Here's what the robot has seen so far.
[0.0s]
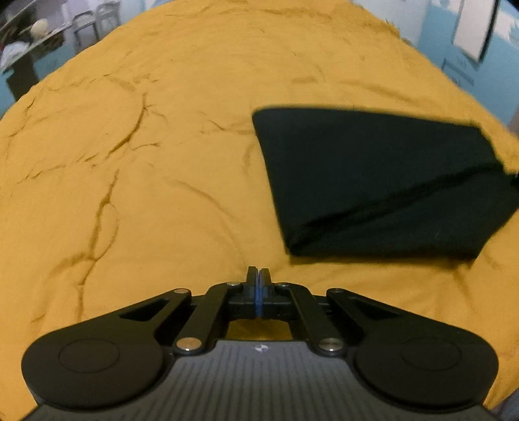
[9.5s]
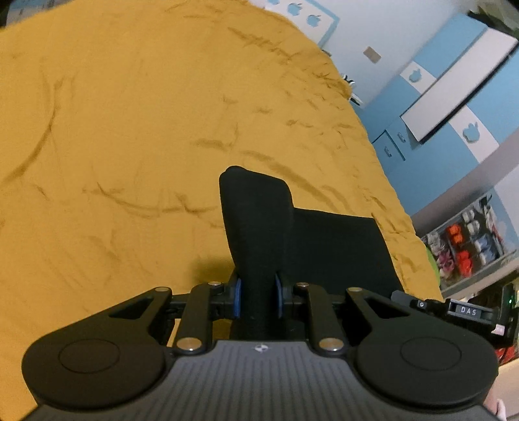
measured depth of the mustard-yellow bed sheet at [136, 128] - 12.4 inches
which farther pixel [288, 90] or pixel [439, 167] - pixel [439, 167]
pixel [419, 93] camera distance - 58.1 inches
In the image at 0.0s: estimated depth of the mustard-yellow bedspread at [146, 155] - 10.2 inches
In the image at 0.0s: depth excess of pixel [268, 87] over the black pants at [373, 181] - 5.9 inches
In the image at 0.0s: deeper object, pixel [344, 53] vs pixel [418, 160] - pixel [344, 53]
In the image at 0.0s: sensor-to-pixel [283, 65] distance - 16.7 inches
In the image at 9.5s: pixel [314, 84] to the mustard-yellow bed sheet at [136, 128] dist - 36.5 inches
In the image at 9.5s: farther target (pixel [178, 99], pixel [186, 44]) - pixel [186, 44]
